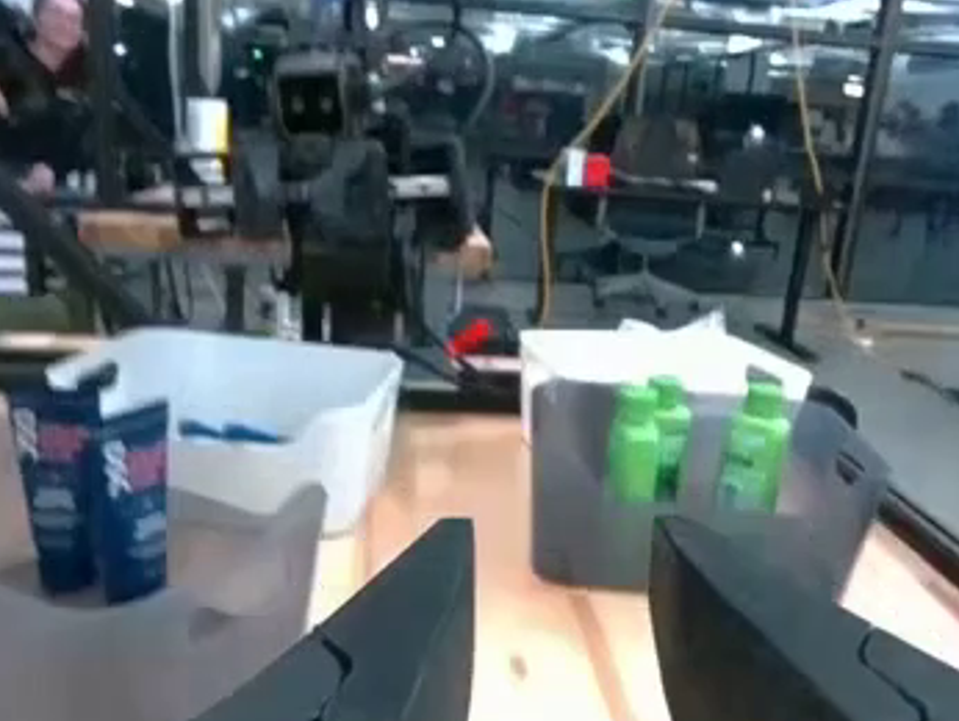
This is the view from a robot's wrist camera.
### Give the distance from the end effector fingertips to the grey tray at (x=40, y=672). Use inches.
Around 10.4 in to the grey tray at (x=40, y=672).

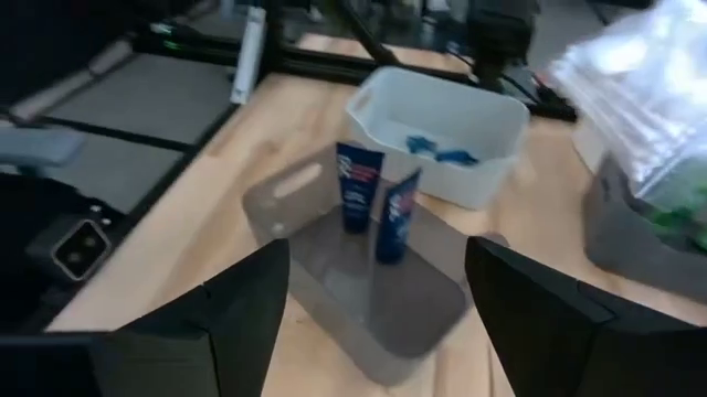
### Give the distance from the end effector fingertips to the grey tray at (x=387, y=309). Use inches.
Around 9.0 in to the grey tray at (x=387, y=309).

